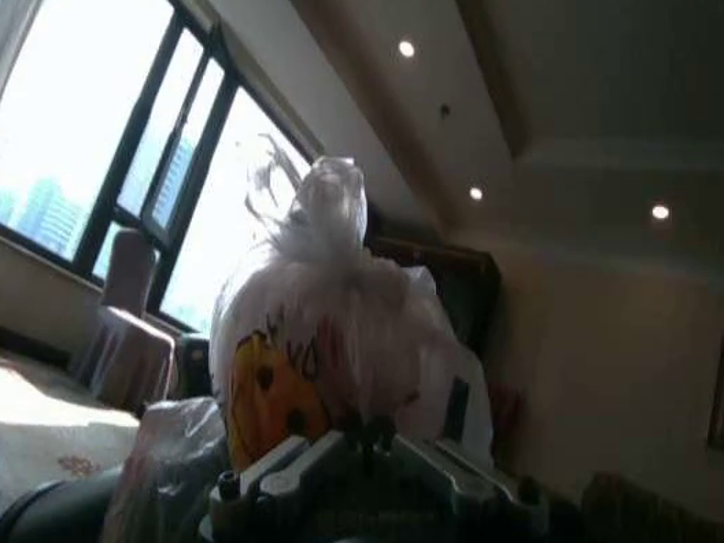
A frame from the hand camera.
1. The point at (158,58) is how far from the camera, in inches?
133.3 inches.
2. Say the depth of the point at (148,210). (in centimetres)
341.0 centimetres.
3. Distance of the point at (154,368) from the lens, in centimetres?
289.1 centimetres.
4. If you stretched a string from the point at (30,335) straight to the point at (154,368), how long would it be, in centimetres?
78.8 centimetres.
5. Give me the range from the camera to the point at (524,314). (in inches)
166.9 inches.
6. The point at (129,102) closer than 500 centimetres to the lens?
Yes.
